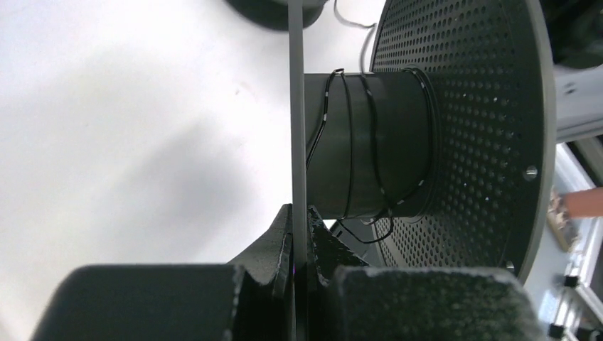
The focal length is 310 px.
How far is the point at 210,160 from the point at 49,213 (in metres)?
0.173

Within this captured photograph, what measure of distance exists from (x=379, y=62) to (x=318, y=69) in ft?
0.969

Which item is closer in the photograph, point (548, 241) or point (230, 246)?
point (230, 246)

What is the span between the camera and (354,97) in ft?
0.504

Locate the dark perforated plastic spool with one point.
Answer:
[462, 106]

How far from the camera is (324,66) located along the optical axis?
0.497 meters

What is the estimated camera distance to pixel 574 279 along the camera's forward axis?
716 mm

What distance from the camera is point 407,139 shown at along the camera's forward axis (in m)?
0.148

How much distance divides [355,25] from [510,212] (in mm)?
522

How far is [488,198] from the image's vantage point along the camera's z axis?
4.27 inches

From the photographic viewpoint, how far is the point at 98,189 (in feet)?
1.102

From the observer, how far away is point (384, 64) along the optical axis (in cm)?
20.2

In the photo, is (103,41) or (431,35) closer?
(431,35)

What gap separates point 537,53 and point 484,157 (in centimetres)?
3.6

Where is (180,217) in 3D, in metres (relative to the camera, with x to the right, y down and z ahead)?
(-0.149, 0.052, 0.367)

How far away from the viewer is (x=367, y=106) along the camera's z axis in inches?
6.01

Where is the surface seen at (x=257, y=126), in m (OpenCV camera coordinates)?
(-0.068, -0.066, 0.430)
